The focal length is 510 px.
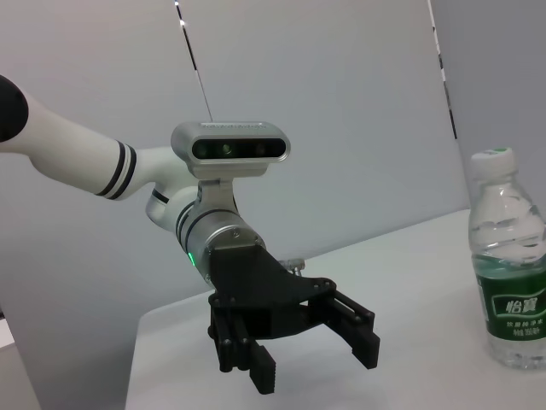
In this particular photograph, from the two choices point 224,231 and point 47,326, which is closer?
point 224,231

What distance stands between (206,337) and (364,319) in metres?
0.36

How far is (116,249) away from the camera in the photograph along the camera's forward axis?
2.748 ft

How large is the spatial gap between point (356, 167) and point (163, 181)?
45.5 cm

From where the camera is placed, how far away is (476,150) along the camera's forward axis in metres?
0.86

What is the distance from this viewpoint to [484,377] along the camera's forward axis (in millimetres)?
434

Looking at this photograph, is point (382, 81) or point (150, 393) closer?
point (150, 393)

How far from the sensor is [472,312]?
1.814 feet

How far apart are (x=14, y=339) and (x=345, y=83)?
2.218 ft

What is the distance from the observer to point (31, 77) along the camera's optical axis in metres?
0.77

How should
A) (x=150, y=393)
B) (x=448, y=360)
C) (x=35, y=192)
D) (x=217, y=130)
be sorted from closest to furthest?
(x=217, y=130), (x=448, y=360), (x=150, y=393), (x=35, y=192)

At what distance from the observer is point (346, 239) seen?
0.91m

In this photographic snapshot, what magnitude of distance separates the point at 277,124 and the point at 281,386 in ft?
1.52

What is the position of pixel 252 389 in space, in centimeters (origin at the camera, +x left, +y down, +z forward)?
(2.6, 18.1, 51.2)

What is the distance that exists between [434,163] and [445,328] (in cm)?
43.7

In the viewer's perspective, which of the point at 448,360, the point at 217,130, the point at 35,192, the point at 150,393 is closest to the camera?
the point at 217,130

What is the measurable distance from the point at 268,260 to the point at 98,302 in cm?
54.1

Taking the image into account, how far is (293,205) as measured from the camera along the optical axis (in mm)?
878

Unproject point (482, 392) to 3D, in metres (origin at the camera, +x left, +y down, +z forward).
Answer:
(-0.162, 0.148, 0.415)

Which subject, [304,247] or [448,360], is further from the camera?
[304,247]

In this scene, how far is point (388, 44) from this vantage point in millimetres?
860

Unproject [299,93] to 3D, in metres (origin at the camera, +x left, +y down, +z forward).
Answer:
(-0.034, -0.185, 0.848)

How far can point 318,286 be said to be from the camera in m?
0.37
